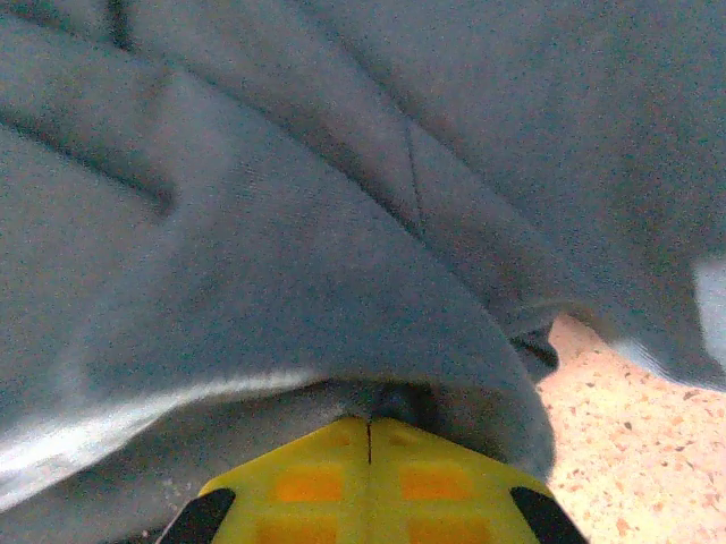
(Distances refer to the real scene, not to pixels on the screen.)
how far the point at [386, 222] from the point at [565, 200]
A rough figure will do. About 5cm apart.
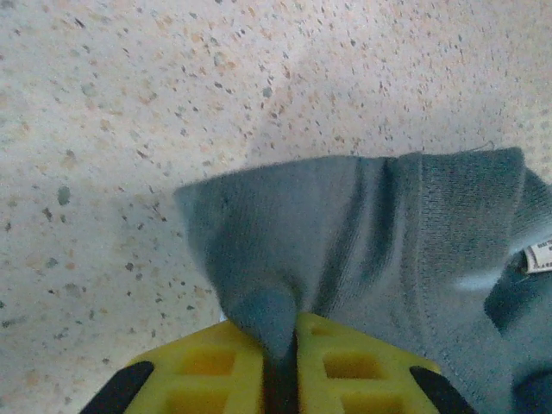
how far the point at [256, 339] from the point at [213, 122]
A rough figure will do. About 8cm apart.
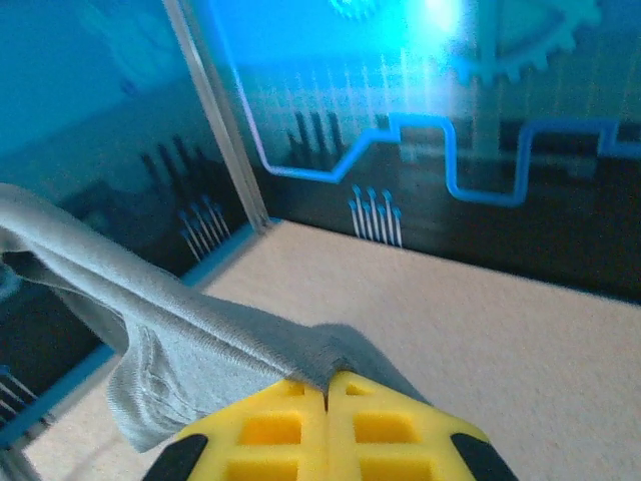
how far the point at [404, 186] from the point at [94, 203]
A rough figure will do. About 61cm apart.
